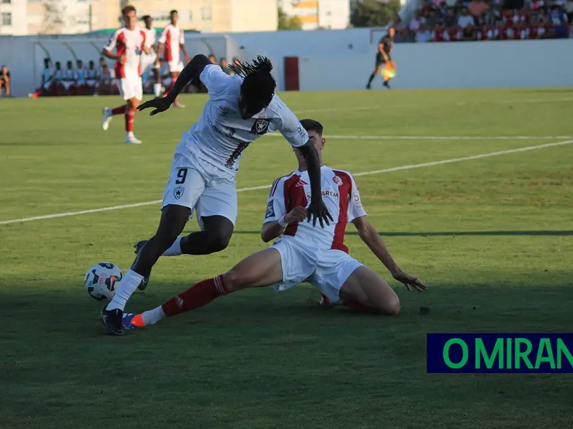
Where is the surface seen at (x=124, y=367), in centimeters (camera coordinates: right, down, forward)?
(-76, 72, 585)

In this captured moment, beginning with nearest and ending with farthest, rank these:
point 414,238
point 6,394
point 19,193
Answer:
point 6,394 → point 414,238 → point 19,193

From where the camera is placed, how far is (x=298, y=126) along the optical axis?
689 cm

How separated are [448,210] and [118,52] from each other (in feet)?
37.4

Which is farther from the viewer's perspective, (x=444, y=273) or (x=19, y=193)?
(x=19, y=193)

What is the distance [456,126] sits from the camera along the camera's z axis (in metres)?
23.9

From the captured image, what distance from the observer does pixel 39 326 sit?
6873 mm

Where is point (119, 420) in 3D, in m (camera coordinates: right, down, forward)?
(-0.66, 0.81, 4.89)

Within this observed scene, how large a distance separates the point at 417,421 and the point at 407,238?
17.8ft

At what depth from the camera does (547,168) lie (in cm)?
1571

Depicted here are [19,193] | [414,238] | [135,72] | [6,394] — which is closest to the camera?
[6,394]

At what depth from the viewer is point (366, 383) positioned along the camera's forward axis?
5475 mm

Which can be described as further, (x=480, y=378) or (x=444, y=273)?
(x=444, y=273)

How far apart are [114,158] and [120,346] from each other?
38.8ft

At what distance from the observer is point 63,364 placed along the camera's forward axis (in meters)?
5.92

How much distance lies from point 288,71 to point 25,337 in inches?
1943

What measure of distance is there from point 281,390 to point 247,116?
1899 millimetres

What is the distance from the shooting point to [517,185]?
46.0 ft

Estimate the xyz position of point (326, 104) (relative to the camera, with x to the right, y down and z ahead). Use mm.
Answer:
(1105, -3052, 34398)

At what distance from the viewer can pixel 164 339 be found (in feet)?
21.4

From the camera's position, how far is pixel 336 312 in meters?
7.28

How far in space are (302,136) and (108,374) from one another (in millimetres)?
1902
